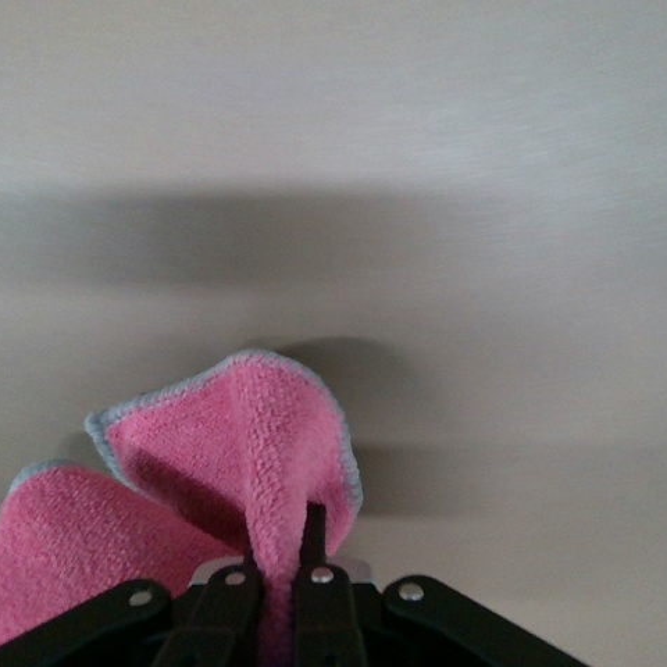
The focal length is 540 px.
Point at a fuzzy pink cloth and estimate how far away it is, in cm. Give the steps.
Location: (228, 452)
Opposite edges: (6, 499), (358, 511)
Apparent size = sqrt((358 - 6)**2 + (511 - 499)**2) = 352 px
True size ~ 10.3 cm
Distance from the camera = focal length * true size / apparent size = 540 * 10.3 / 352 = 15.8 cm
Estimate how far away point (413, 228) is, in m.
0.164
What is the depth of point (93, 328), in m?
0.179
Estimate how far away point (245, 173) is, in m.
0.164
